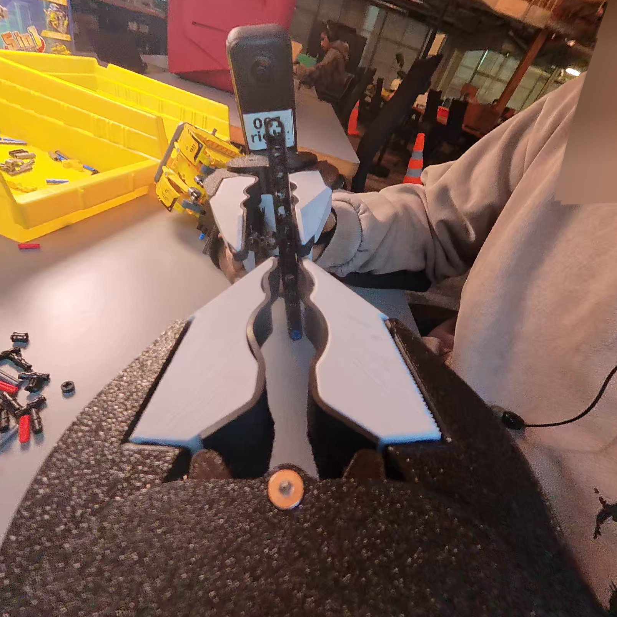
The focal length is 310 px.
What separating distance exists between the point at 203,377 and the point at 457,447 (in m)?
0.06

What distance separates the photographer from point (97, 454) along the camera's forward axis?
0.06 m

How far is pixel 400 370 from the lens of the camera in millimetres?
82

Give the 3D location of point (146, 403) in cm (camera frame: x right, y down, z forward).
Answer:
(-3.7, 2.2, 7.0)

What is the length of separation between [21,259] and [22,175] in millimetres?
175

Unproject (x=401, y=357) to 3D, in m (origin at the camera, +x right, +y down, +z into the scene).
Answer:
(0.024, 0.013, 0.085)

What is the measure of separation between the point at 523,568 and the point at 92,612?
0.192 ft

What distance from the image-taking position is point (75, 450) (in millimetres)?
61

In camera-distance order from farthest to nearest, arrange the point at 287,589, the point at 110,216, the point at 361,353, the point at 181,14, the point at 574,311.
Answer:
the point at 181,14 > the point at 110,216 > the point at 574,311 > the point at 361,353 > the point at 287,589

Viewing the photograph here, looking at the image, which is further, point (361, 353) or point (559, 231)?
point (559, 231)

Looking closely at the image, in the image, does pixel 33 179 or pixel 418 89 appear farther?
pixel 418 89

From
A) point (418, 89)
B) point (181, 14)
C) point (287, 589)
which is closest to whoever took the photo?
point (287, 589)

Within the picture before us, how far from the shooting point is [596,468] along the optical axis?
0.617 ft

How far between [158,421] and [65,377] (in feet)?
0.65

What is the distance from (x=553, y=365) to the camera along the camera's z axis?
222mm

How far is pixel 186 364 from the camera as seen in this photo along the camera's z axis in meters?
0.08

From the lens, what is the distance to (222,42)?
816 mm

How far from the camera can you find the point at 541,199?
254 mm

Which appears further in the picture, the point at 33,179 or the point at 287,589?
the point at 33,179

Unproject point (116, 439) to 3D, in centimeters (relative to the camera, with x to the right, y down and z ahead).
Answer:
(-3.9, 2.7, 6.3)

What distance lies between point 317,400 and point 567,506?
0.704 ft

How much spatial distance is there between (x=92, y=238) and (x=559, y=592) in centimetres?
40.5

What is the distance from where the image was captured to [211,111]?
0.56 meters
